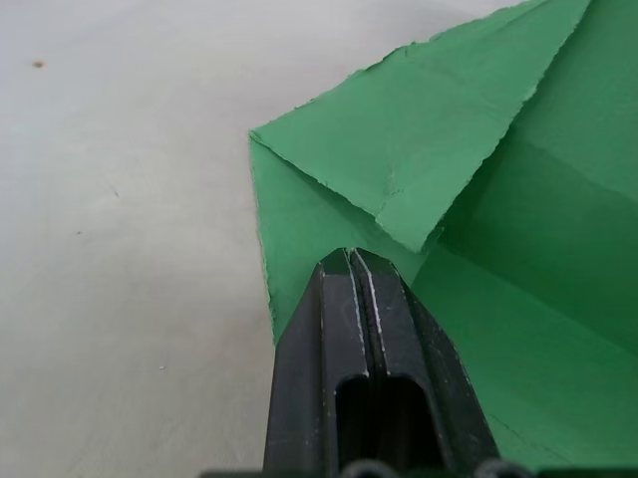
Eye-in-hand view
Operator: If I'm looking through this camera, how far away is the point at (329, 209), in m?
Robot: 0.111 metres
Operator: If I'm looking through this camera, how far away is the point at (308, 303), in m?
Robot: 0.072 metres
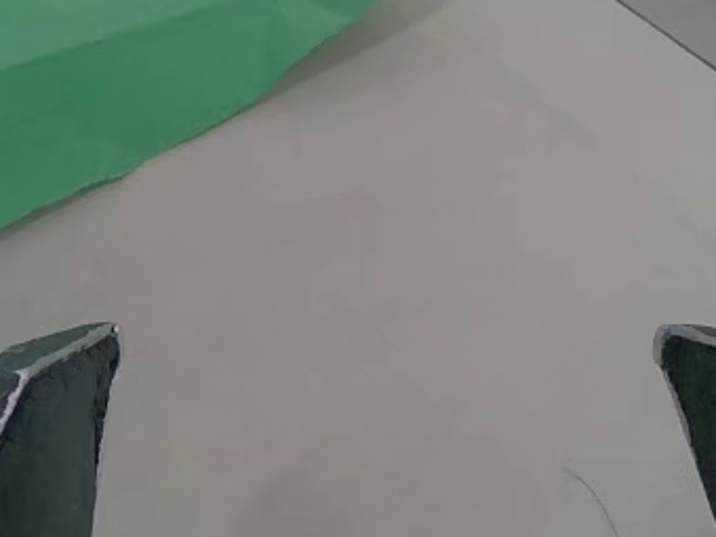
Operator: If I'm looking through this camera, how far away is the point at (9, 230), in m?
Robot: 0.190 metres
Operator: If I'm looking through this camera, how far away is the point at (245, 34), in m?
Robot: 0.227 metres
